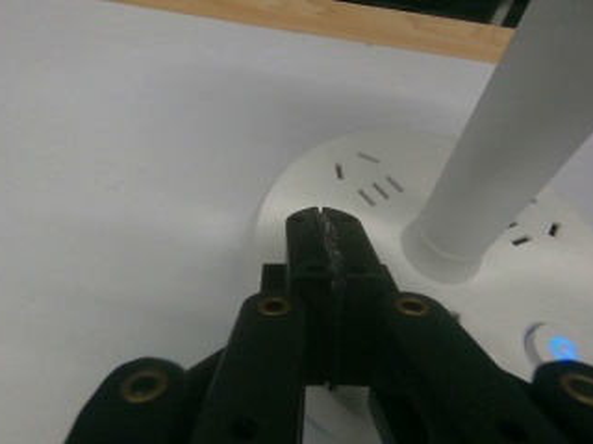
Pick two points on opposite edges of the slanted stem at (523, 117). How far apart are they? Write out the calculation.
Actual size ≈ 2.2 cm
Edge pixels: (486, 85), (570, 158)
Size in the image = √((570 − 486)² + (158 − 85)²) = 111 px
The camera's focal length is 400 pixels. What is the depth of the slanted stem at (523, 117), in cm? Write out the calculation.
Distance from the camera = focal length × actual size ÷ size in the image = 400 × 2.2 ÷ 111 = 7.9 cm
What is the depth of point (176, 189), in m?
0.17
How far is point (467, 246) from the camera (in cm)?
10.8
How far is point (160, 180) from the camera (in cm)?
17.3
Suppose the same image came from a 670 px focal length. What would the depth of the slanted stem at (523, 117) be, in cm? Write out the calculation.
Distance from the camera = focal length × actual size ÷ size in the image = 670 × 2.2 ÷ 111 = 13.3 cm
